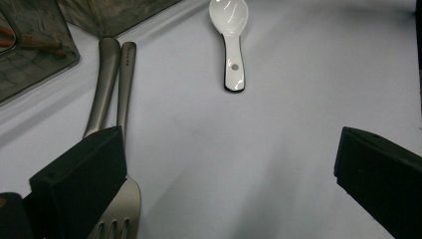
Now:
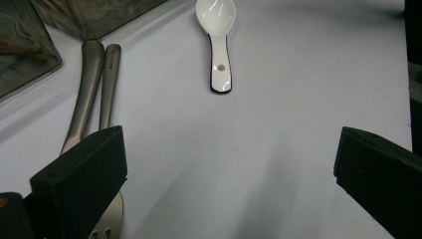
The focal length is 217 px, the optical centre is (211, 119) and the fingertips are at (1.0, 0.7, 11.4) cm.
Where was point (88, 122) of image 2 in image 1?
[106, 116]
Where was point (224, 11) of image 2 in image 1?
[237, 12]
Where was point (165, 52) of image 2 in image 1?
[179, 50]
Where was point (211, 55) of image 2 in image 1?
[225, 54]
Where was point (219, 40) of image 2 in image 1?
[232, 40]
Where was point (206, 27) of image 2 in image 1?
[219, 27]
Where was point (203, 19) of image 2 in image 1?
[216, 20]
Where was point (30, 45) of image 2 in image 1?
[50, 40]
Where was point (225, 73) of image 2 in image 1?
[238, 72]
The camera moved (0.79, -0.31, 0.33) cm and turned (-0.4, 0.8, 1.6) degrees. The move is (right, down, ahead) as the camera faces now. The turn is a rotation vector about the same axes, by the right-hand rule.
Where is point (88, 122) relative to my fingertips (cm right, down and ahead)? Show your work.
In image 1: (106, 116)
Lens distortion: small
Corrected for the turn = (106, 116) rotated by (0.4, -0.8, -1.6) degrees = (102, 117)
Shift in x = 102 - 88 = 14 px
Pixels from centre = 102 - 211 = -109 px
Depth = (focal length * move right - pixels from centre * move ahead) / shift = (217 * 0.79 - (-109) * 0.33) / 14 = (171.43 - (-35.97)) / 14 = 207.4 / 14 = 14.8 cm
Right of the camera = (x - centre x) * depth / focal length = (88 - 211) * 14.8 / 217 = -8.4 cm
Down from the camera = (y - centre y) * depth / focal length = (122 - 119) * 14.8 / 217 = 0.2 cm
Offset = (right, down, depth) - fingertips = (-8.4, 0.2, 14.8) - (1.0, 0.7, 11.4) = (-9.4, -0.5, 3.4) cm
Would the fingertips close on that exact spot? no
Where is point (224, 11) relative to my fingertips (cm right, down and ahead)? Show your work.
In image 1: (237, 12)
Lens distortion: small
Corrected for the turn = (237, 12) rotated by (0.4, -0.8, -1.6) degrees = (231, 10)
Shift in x = 231 - 224 = 7 px, too small to triangulate
Depth ~ 22.8 cm
Right of the camera = (x - centre x) * depth / focal length = (224 - 211) * 22.8 / 217 = 1.4 cm
Down from the camera = (y - centre y) * depth / focal length = (11 - 119) * 22.8 / 217 = -11.3 cm
Offset = (right, down, depth) - fingertips = (1.4, -11.3, 22.8) - (1.0, 0.7, 11.4) = (0.4, -12.0, 11.4) cm
Would the fingertips close on that exact spot? no
